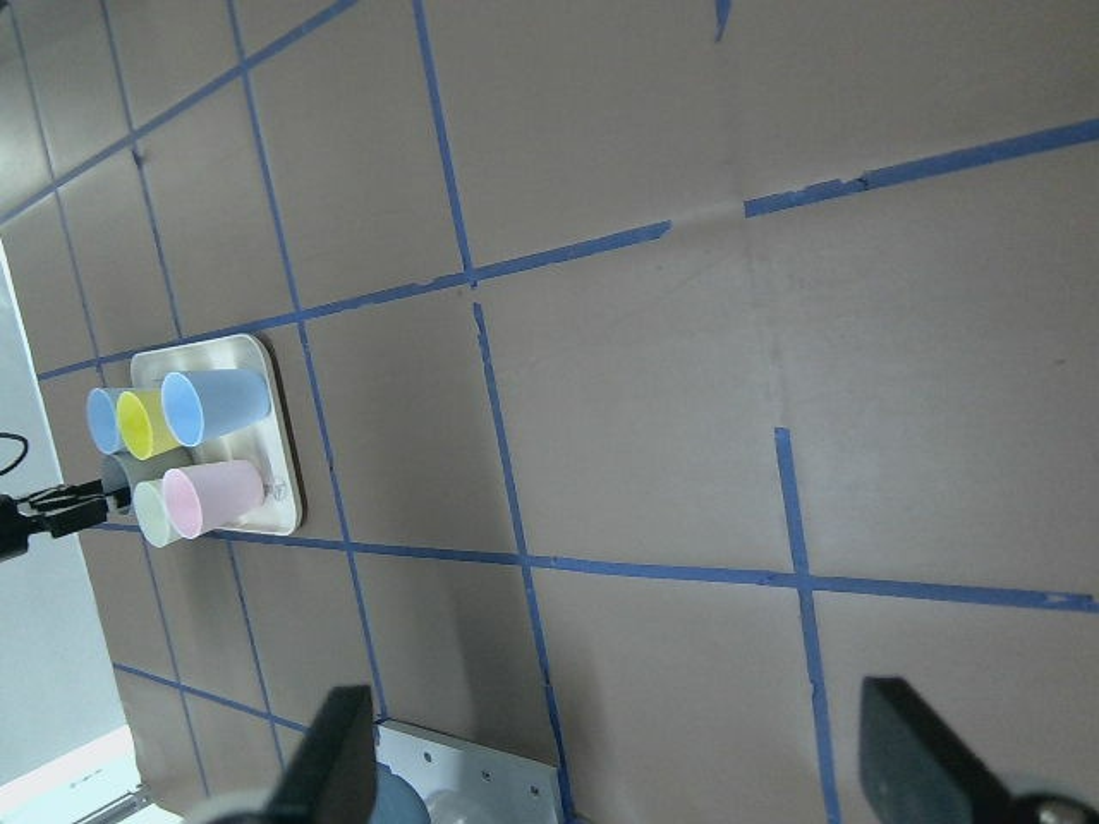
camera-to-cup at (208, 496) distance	84 cm
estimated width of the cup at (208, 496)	7 cm
